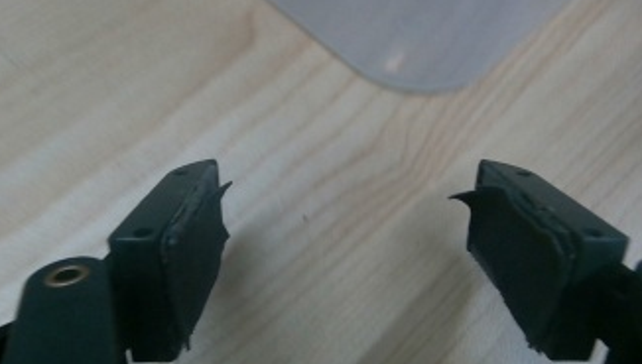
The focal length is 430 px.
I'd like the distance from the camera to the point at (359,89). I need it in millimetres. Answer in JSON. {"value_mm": 132}
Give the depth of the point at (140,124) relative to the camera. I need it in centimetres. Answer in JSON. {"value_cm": 12.5}
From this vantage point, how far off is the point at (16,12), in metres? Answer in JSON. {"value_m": 0.145}
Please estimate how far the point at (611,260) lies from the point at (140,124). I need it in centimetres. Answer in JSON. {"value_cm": 11.8}
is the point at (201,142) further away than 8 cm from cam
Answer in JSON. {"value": true}
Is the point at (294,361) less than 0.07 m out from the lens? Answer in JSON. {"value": false}
